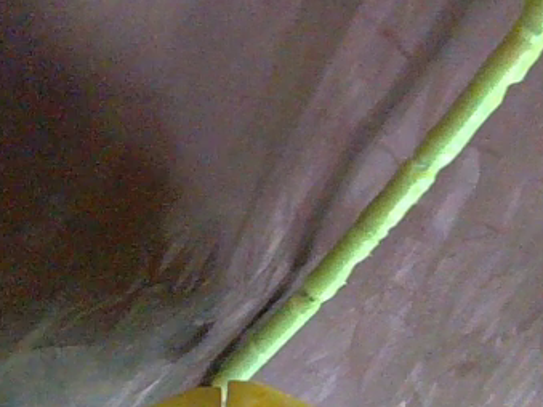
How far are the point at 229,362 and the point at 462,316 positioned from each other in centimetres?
8.7

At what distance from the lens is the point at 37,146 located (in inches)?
2.49

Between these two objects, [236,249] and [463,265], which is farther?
[463,265]

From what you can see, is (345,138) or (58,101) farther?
(345,138)

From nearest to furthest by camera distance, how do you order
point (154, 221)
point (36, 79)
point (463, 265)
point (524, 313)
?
point (36, 79)
point (154, 221)
point (463, 265)
point (524, 313)

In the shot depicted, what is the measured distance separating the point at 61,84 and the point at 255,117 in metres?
0.028

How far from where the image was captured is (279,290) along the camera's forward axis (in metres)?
0.112

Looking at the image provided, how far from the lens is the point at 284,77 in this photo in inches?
3.18

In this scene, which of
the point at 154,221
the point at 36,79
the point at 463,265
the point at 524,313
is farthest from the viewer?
the point at 524,313

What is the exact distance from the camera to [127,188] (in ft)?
0.245

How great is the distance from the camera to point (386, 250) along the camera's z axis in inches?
4.97

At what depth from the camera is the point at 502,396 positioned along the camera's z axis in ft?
0.760

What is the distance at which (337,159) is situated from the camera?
9.9cm

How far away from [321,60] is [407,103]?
25mm

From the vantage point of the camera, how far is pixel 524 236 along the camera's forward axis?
17.0 cm

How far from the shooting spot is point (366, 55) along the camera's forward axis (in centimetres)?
8.9

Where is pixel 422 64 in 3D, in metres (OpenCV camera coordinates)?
(0.023, -0.022, 0.099)

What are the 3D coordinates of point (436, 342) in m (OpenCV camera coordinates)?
(0.044, 0.037, 0.173)

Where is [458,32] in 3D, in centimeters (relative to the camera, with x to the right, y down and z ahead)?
(2.9, -2.7, 10.0)

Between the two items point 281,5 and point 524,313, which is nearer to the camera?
point 281,5

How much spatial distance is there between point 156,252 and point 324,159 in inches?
1.18

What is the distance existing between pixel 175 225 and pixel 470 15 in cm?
5.6
